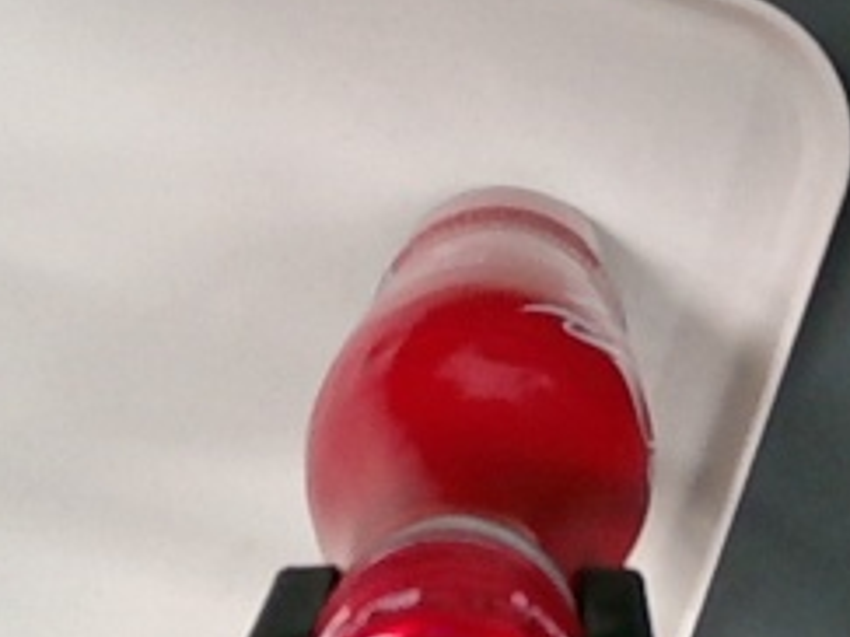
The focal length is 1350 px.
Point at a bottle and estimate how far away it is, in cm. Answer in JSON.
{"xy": [484, 421], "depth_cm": 17.6}
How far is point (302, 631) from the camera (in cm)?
13.6
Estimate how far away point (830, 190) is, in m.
0.302
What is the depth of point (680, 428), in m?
0.309
